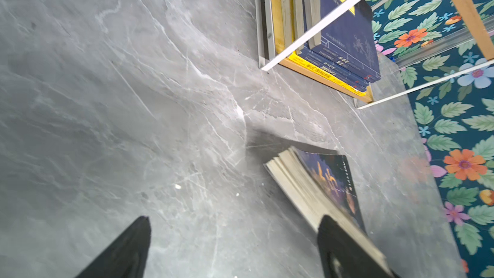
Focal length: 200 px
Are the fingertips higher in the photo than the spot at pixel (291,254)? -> Yes.
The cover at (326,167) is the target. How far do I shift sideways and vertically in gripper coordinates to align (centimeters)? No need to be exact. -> 14 cm right and 11 cm down.
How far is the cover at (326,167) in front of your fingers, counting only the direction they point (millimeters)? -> 170 mm.
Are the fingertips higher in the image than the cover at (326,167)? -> No.
